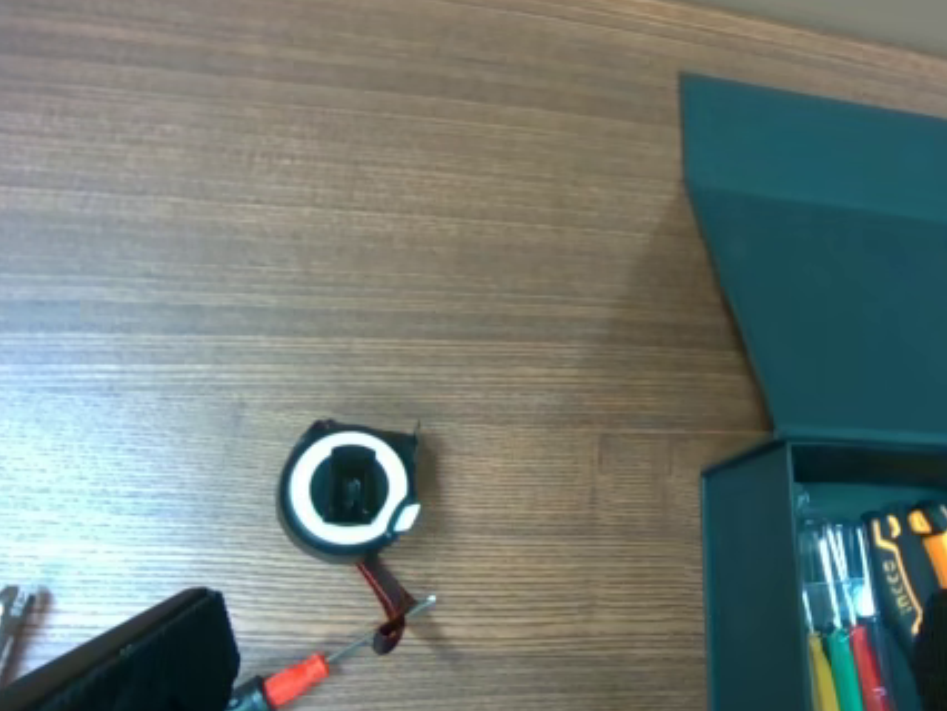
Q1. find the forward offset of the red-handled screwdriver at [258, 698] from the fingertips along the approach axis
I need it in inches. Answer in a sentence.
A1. The approach-axis offset between the TCP and the red-handled screwdriver at [258, 698] is 4.7 in.

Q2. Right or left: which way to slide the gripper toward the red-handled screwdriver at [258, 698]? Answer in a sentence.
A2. Relative to the end effector, the red-handled screwdriver at [258, 698] falls on the left.

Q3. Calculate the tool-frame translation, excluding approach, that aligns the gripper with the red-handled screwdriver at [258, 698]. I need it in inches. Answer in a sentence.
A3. The gripper should go 4.8 in to the left and 6.4 in down.

